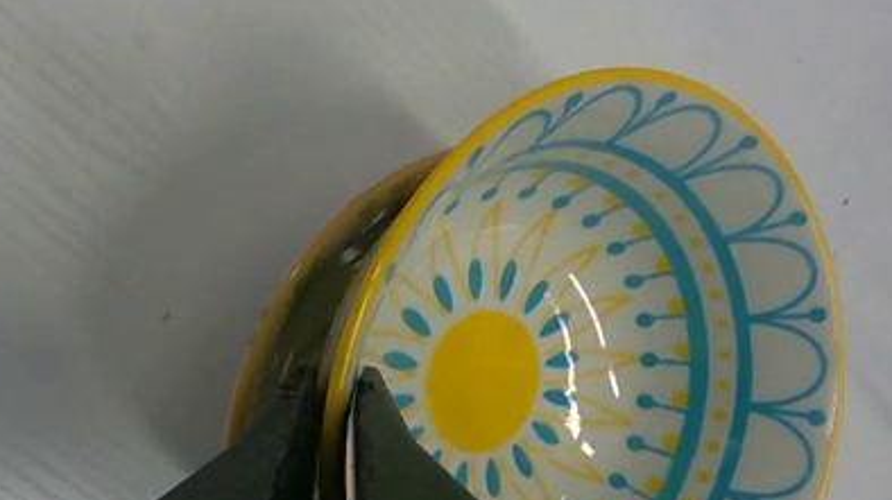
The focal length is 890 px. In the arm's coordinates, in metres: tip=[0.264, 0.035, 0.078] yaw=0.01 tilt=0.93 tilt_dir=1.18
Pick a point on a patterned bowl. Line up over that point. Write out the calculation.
Patterned bowl: pixel (614, 304)
Going straight down, the gripper lands at: (207, 388)
Offset right in the picture ≈ 0.078 m
Offset up in the picture ≈ 0.020 m
Picture right, in the arm's axes = (cos(yaw), sin(yaw)) = (cos(0.01), sin(0.01)) = (1.000, 0.010)
Picture up, in the arm's axes = (-sin(yaw), cos(yaw)) = (-0.010, 1.000)
Move = offset right × picture right + offset up × picture up = 0.078 × (1.000, 0.010) + 0.020 × (-0.010, 1.000) = (0.078, 0.021) m
New position = tip + move = (0.264, 0.035) + (0.078, 0.021) = (0.342, 0.056) m
Distance to move = √(0.078² + 0.021²) = 0.081 m
Lined up before moving (within 0.02 m)? 0.081 ≥ 0.02, so no
